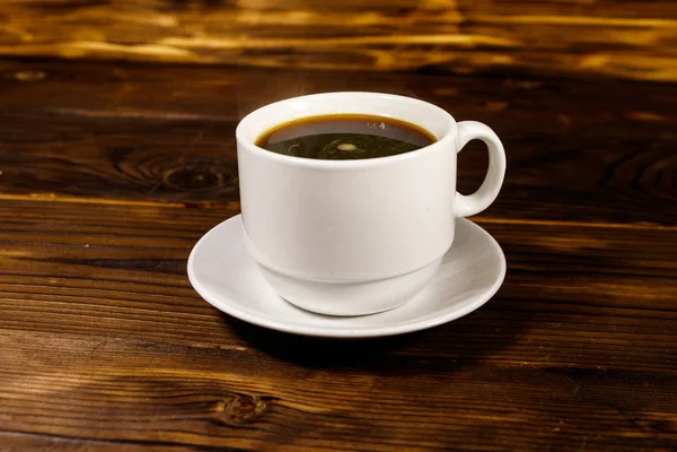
From this photo, how wide is the white coffee cup at (358, 206), in cm? Return JSON.

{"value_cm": 9.5}

From the image, estimate how long the cup rim at (343, 164) really is. [cm] Return JSON.

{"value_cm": 9.2}

Please estimate the real-world length of the black coffee at (344, 137), taking its longest visible dimension. [cm] Return JSON.

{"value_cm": 8.1}

